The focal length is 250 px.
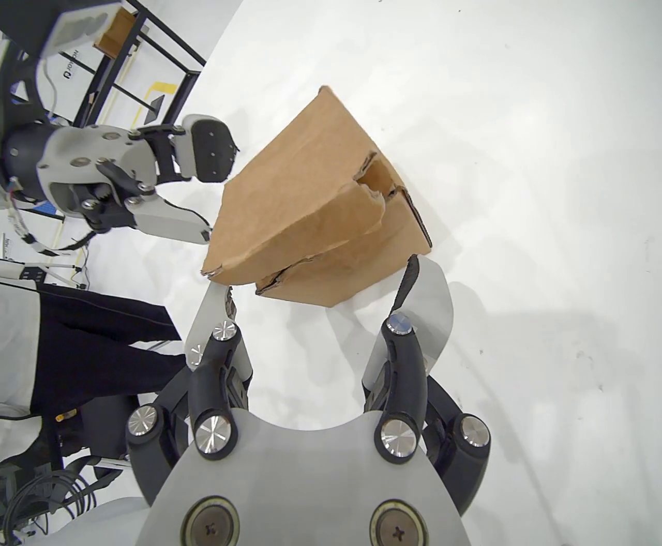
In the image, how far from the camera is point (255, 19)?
32.5 centimetres

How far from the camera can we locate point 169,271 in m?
0.33

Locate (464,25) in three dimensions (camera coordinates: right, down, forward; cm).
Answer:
(11.2, -18.4, 16.5)

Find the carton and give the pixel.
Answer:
(309,227)

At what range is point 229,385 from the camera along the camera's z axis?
77 mm

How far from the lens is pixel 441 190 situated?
0.522 ft

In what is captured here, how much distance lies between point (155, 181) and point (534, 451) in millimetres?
307

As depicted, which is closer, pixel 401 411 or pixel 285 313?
pixel 401 411

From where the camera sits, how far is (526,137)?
136 mm

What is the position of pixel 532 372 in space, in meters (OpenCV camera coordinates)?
(0.111, 0.050, 0.120)

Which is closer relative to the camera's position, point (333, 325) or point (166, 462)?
point (166, 462)

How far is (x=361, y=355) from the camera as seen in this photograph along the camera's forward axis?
17.2 centimetres

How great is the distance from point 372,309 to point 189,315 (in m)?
0.22

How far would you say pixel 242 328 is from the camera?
0.788 ft

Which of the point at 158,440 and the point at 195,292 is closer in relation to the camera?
the point at 158,440

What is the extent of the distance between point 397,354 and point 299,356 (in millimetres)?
139

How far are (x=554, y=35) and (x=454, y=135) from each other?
0.09 meters

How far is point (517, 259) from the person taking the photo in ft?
0.43
